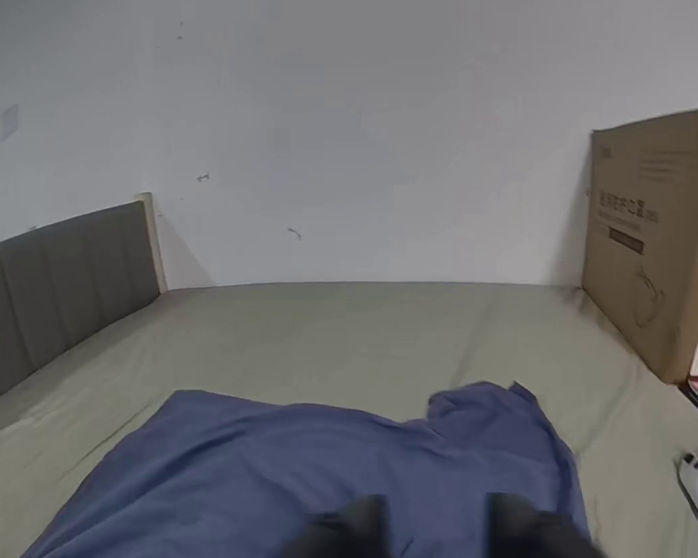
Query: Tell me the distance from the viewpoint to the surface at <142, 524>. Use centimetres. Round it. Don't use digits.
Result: thirty-five centimetres
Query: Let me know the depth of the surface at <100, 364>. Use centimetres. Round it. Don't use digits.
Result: eighty-one centimetres
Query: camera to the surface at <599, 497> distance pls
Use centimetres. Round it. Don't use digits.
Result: thirty-one centimetres
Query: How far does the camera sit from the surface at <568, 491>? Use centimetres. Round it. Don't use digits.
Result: thirty-two centimetres
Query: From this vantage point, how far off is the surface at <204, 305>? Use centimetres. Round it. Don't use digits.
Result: one hundred fourteen centimetres
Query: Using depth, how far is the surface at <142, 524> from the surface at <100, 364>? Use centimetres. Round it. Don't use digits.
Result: fifty-nine centimetres
